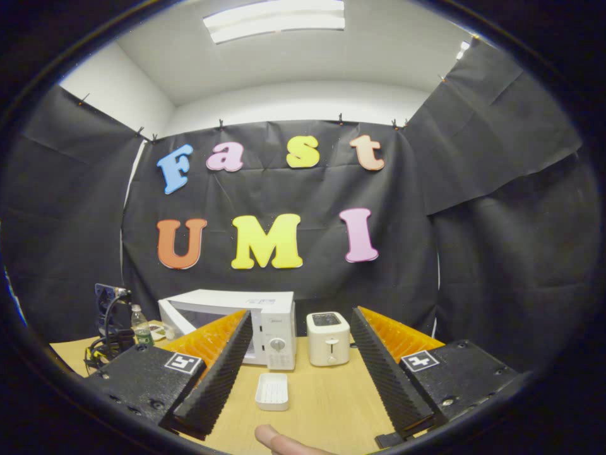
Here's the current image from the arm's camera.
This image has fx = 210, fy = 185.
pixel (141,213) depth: 33.7in
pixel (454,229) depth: 30.9in
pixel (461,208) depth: 28.8in
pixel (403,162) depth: 42.1in
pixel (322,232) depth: 39.6in
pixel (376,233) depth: 39.0in
